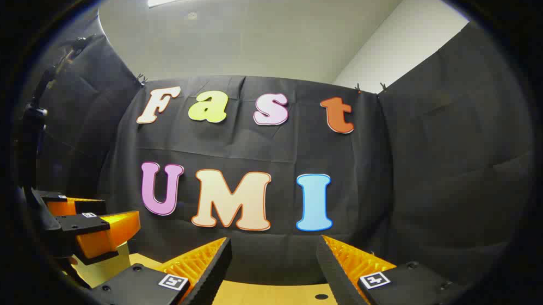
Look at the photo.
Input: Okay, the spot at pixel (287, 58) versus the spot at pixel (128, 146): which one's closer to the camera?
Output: The spot at pixel (128, 146)
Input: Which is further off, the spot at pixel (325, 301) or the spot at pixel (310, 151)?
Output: The spot at pixel (310, 151)
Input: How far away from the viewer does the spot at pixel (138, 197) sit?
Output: 74 centimeters
